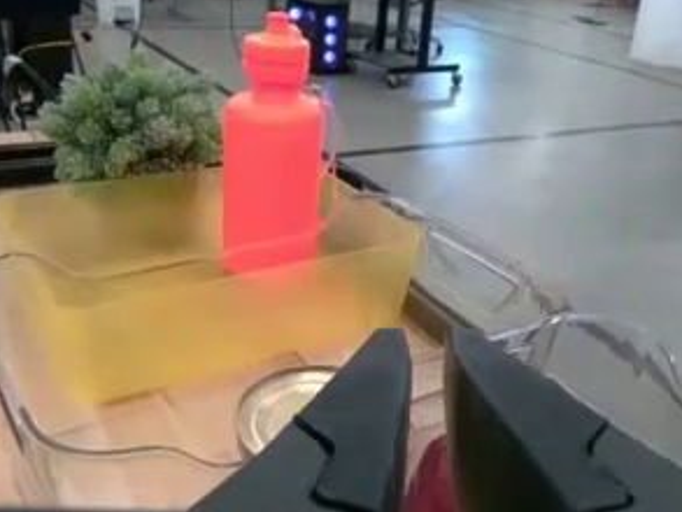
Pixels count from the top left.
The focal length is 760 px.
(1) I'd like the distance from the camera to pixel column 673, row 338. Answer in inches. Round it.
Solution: 91 in, roughly.
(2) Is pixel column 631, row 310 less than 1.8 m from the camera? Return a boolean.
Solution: false
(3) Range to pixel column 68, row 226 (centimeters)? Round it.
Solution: 57 cm, roughly.
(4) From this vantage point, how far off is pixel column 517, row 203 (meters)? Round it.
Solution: It's 3.23 m away.
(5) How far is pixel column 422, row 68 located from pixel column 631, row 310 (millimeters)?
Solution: Best guess: 2968 mm.
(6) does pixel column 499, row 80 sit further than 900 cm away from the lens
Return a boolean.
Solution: false
